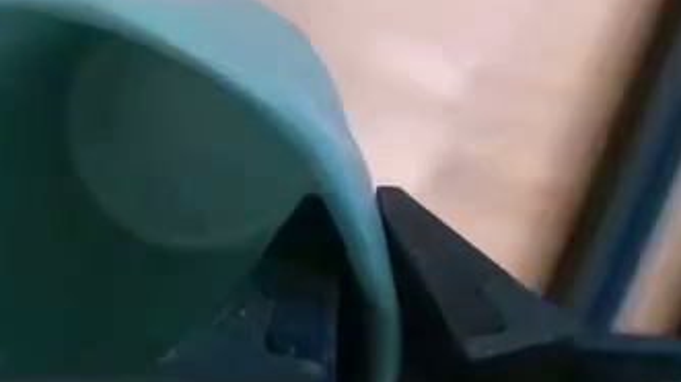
Please tell me the depth of the spot at column 564, row 323 as seen from the camera. Use centimetres.

7.0 cm

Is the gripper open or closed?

Nearly closed, around a thin rim

Could you check which is nearer to the camera, the spot at column 142, row 302 or the spot at column 531, row 208?

the spot at column 142, row 302

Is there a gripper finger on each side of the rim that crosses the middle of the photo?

Yes, one dark finger is inside the rim and another is outside it.

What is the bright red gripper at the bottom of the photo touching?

The gripper is black or dark rather than bright red, and it is at the rim of a rounded container.

Does the spot at column 505, row 97 or the spot at column 227, row 210 sit farther from the camera?

the spot at column 505, row 97

How far into the scene is the pale green mug @ column 11, row 194, counting from the camera? Use centimetres.

14.0 cm

